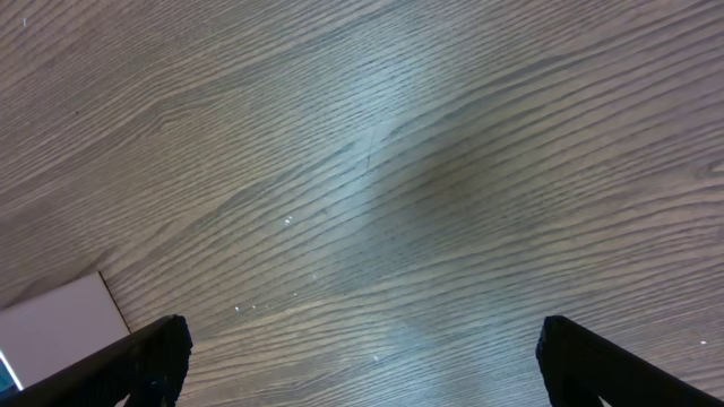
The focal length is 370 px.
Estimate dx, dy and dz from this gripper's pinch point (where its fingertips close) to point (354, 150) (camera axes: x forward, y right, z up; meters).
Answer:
(0.216, -0.003, 0.078)

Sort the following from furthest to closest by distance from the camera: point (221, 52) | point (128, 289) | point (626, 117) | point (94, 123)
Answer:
point (128, 289), point (94, 123), point (221, 52), point (626, 117)

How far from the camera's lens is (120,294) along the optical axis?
37.5 centimetres

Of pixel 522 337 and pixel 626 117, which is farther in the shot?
pixel 522 337

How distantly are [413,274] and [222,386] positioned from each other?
0.23 metres

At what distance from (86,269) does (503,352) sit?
41.8 centimetres

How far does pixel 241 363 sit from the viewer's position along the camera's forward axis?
14.51 inches

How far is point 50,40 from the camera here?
0.33 m

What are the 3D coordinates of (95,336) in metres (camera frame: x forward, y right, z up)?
(0.344, -0.249, -0.127)

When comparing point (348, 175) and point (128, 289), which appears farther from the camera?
point (128, 289)

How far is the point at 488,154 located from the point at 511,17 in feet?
0.34

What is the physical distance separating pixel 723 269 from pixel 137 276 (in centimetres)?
51.6

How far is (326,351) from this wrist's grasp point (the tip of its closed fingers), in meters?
0.28

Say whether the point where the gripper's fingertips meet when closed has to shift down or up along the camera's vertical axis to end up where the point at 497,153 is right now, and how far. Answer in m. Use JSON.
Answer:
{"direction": "up", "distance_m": 0.074}

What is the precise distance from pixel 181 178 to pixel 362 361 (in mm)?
242

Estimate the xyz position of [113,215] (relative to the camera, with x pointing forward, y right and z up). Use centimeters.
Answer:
(35.8, -24.1, -1.3)

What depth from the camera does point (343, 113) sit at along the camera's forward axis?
306 millimetres

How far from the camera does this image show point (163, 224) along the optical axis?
1.153 ft

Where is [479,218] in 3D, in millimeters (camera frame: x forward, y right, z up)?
(306, 100, -14)

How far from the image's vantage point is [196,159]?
0.33 m

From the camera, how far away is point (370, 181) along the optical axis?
0.31m

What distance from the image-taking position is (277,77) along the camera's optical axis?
1.011 ft

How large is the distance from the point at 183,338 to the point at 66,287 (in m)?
0.33

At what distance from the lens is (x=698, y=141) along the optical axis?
0.27m

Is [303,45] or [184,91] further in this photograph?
[184,91]

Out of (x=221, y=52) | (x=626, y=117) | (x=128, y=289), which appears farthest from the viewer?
(x=128, y=289)

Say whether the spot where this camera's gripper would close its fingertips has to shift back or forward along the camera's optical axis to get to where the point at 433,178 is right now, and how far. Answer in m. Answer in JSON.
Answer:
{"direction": "forward", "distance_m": 0.210}
